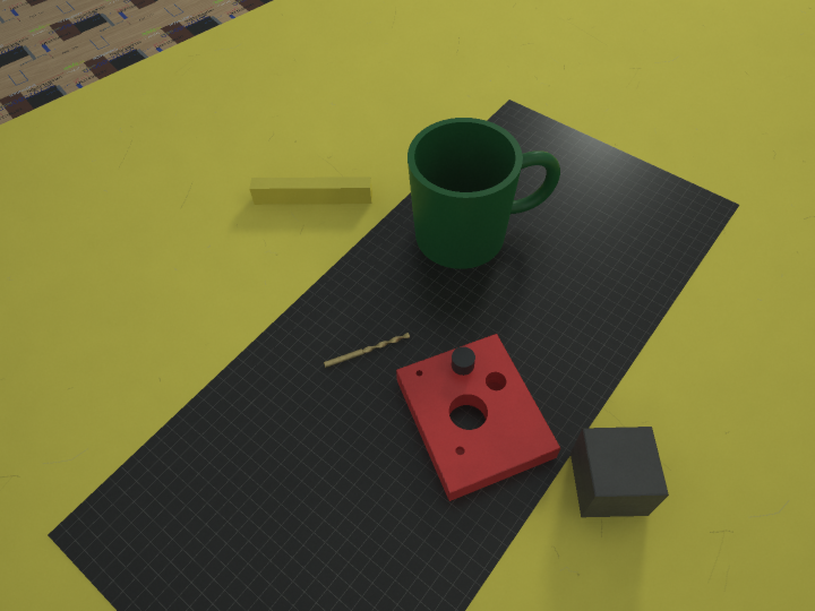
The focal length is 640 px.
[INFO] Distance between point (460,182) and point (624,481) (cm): 25.4 cm
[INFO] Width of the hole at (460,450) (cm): 0.5 cm
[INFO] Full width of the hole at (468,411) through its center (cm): 2.4 cm
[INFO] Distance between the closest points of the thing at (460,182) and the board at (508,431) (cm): 6.7 cm
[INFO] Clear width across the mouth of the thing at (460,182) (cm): 6.8 cm
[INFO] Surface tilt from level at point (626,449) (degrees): 0 deg
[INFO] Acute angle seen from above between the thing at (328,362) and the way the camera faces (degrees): 70 deg
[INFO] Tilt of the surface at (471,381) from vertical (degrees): 90 deg
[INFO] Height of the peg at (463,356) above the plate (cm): 1.1 cm
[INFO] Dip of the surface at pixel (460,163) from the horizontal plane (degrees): 87 deg
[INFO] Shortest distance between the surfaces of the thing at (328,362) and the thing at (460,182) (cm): 6.5 cm
